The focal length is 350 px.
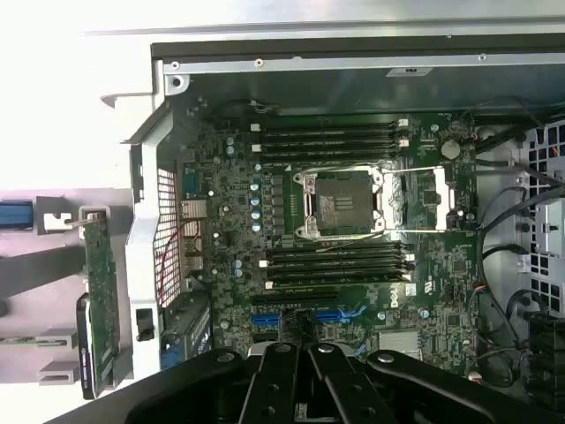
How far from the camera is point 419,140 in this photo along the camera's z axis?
0.36 metres

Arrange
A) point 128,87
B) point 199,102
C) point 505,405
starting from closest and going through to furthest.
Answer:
1. point 505,405
2. point 128,87
3. point 199,102

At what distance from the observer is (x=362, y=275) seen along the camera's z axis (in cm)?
36.1

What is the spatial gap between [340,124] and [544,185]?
219mm

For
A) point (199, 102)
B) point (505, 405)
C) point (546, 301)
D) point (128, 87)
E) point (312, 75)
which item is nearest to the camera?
point (505, 405)

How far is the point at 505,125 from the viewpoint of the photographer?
37.7 cm

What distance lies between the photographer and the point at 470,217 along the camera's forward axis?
36.4 cm

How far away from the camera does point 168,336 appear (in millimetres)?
250

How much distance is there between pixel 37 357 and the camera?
0.37 m

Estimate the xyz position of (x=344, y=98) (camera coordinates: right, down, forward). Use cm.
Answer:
(5.6, -10.4, 30.6)

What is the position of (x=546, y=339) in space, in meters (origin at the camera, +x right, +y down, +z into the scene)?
(0.238, 0.111, 0.309)

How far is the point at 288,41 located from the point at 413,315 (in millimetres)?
297

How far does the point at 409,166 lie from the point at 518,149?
13.4 cm

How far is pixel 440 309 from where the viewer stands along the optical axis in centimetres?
36.8

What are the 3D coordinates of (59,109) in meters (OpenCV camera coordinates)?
(-0.238, -0.114, 0.368)

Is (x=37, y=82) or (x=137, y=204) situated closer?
(x=137, y=204)

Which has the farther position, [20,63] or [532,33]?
[20,63]

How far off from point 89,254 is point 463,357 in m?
0.39

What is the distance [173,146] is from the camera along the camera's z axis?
268 mm

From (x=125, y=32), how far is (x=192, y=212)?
0.16 metres

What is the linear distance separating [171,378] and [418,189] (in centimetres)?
33.1

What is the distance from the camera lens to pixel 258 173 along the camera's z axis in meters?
0.36

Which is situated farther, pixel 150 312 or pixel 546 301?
pixel 546 301
